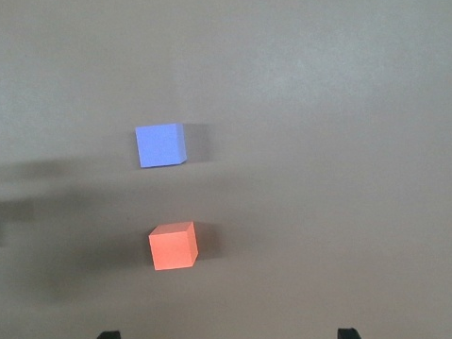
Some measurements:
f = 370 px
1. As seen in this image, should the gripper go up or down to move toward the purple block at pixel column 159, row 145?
Up.
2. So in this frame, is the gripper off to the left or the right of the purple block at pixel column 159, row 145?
Right.
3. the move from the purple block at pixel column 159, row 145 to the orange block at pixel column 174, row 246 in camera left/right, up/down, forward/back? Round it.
Right: 2cm, down: 15cm and forward: 3cm.
